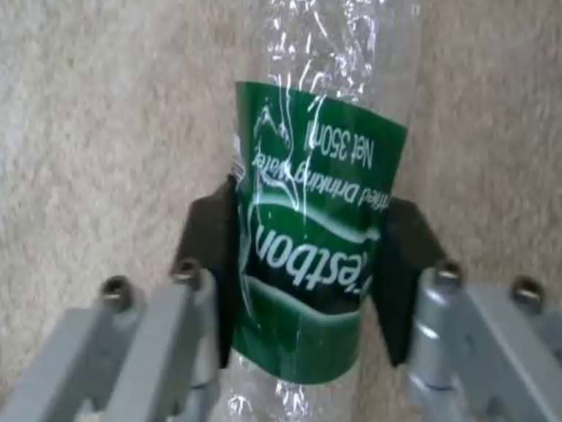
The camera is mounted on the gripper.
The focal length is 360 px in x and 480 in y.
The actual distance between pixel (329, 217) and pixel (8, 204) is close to 8.9 inches.
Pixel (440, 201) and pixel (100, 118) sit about 7.0 inches from each other.
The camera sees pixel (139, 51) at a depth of 7.4 inches.
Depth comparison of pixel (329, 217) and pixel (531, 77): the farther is pixel (531, 77).
